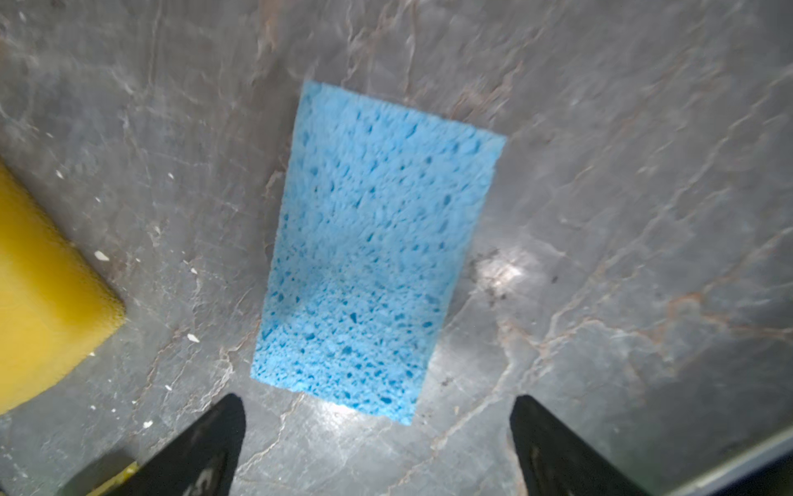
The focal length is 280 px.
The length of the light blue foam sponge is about 12cm.
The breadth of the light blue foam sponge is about 7cm.
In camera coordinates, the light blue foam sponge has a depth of 11cm.
